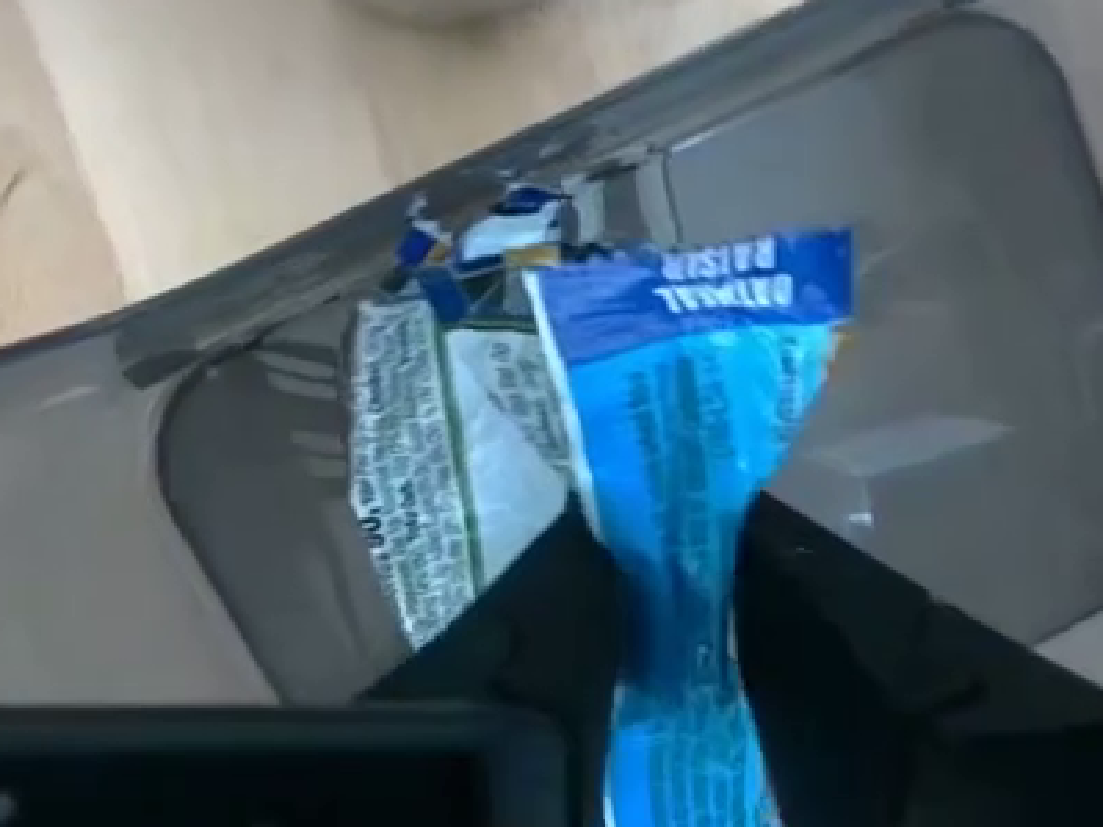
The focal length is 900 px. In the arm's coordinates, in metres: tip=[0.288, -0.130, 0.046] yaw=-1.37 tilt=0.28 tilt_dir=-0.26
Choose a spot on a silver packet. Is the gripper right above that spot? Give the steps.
Silver packet: at (424, 477)
Going straight down, the gripper lands at: (673, 522)
Offset right in the picture ≈ -0.031 m
Offset up in the picture ≈ 0.005 m
Picture right, in the arm's axes = (cos(yaw), sin(yaw)) = (cos(-1.37), sin(-1.37)) = (0.199, -0.980)
Picture up, in the arm's axes = (-sin(yaw), cos(yaw)) = (0.980, 0.199)
Move = offset right × picture right + offset up × picture up = -0.031 × (0.199, -0.980) + 0.005 × (0.980, 0.199) = (-0.001, 0.031) m
Goal = tip + move = (0.288, -0.130) + (-0.001, 0.031) = (0.287, -0.099) m
Distance to move = √((-0.001)² + 0.031²) = 0.031 m
Lined up (within 0.02 m)? 0.031 ≥ 0.02, so no
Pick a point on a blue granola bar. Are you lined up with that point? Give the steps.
Blue granola bar: at (684, 466)
Going straight down, the gripper lands at: (673, 522)
Offset right in the picture ≈ -0.006 m
Offset up in the picture ≈ 0.012 m
Picture right, in the arm's axes = (cos(yaw), sin(yaw)) = (cos(-1.37), sin(-1.37)) = (0.199, -0.980)
Picture up, in the arm's axes = (-sin(yaw), cos(yaw)) = (0.980, 0.199)
Move = offset right × picture right + offset up × picture up = -0.006 × (0.199, -0.980) + 0.012 × (0.980, 0.199) = (0.011, 0.008) m
Goal = tip + move = (0.288, -0.130) + (0.011, 0.008) = (0.299, -0.122) m
Distance to move = √(0.011² + 0.008²) = 0.014 m
Lined up (within 0.02 m)? 0.014 < 0.02, so yes
